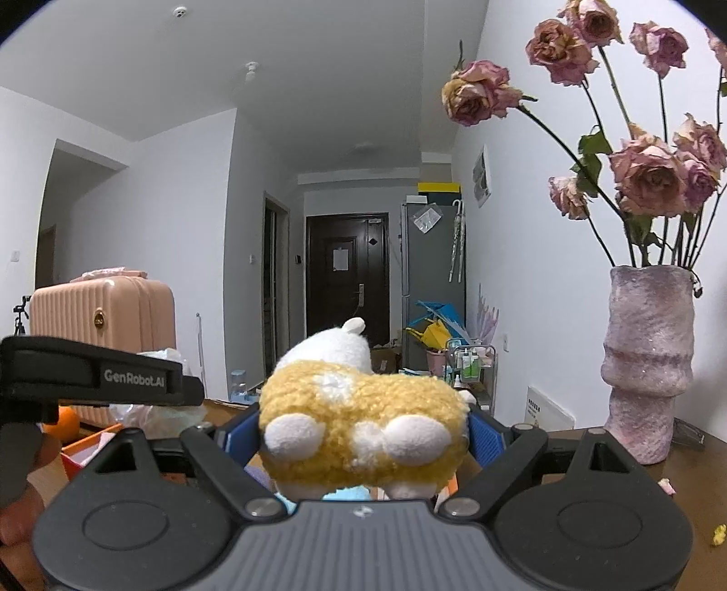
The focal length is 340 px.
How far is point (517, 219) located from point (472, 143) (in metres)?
1.139

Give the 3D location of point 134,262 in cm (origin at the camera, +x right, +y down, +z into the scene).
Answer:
(-220.6, -63.8, 266.2)

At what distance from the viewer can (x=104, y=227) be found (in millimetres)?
2695

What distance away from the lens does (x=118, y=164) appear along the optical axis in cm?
253.7

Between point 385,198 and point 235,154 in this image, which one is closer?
point 235,154

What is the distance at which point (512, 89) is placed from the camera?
0.219 m

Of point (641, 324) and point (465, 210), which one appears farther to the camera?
point (465, 210)

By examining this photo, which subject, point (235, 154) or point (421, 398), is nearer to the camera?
point (421, 398)

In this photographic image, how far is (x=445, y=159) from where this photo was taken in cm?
330.6

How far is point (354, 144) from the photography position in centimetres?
350.1

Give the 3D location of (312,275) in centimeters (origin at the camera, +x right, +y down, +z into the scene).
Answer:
(-74.0, -76.3, 478.4)

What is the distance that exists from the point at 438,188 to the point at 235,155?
1.874 metres

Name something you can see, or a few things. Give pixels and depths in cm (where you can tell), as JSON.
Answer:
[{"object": "table", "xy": [682, 482]}, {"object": "yellow-and-white alpaca plush", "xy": [363, 428], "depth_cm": 11.5}]

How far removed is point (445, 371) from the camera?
226.0cm

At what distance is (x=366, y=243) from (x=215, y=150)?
8.479ft

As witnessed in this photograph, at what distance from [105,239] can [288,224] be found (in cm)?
226.7

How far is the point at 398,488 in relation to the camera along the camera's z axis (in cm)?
10.9

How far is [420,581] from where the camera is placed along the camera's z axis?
1.51 inches
